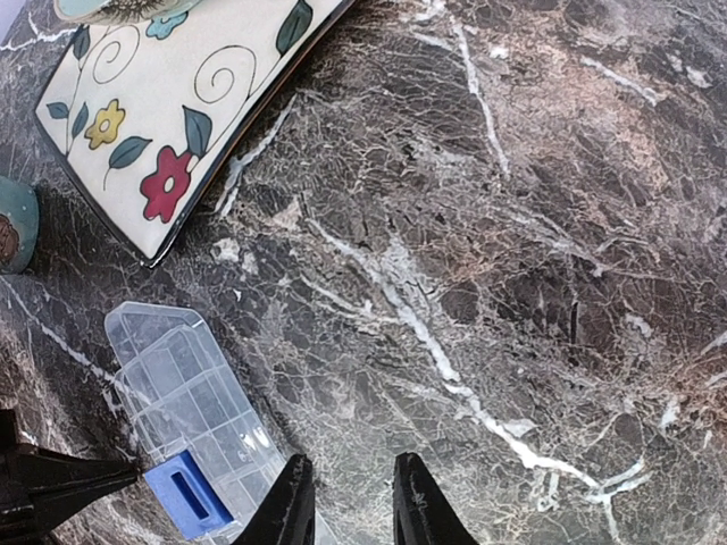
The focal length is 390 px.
Compute the depth of the point at [327, 201] in camera coordinates. Answer in inches.
Answer: The point at [327, 201] sits about 6.7 inches away.
Compute the depth of the point at [49, 239] in camera coordinates. Answer in inches.
Answer: The point at [49, 239] sits about 8.8 inches away.
Compute the depth of the point at [230, 69] in camera coordinates. Answer in inches.
Answer: The point at [230, 69] sits about 6.9 inches away.
Compute the depth of the point at [456, 183] in camera coordinates. Answer in inches.
Answer: The point at [456, 183] sits about 6.1 inches away.
Compute the depth of the point at [419, 161] in camera coordinates. Answer in inches.
Answer: The point at [419, 161] sits about 6.3 inches away.
Compute the depth of the point at [199, 215] in camera coordinates. Answer in inches.
Answer: The point at [199, 215] sits about 7.4 inches away.
how far away is the point at [544, 469] from the camera in this shot
Answer in inches.
Answer: Close to 5.6 inches.
